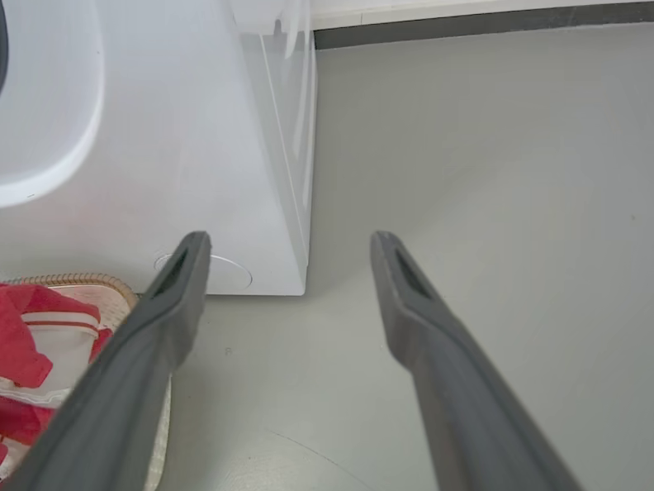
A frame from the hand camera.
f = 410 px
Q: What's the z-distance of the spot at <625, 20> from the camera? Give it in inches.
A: 31.6
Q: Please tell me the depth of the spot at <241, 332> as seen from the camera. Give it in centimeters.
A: 53.0
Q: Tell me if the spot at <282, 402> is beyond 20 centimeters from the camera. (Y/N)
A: Y
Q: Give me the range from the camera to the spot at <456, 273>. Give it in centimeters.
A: 55.5
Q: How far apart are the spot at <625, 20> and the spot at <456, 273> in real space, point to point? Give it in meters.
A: 0.676
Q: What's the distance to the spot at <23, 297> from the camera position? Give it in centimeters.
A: 30.3
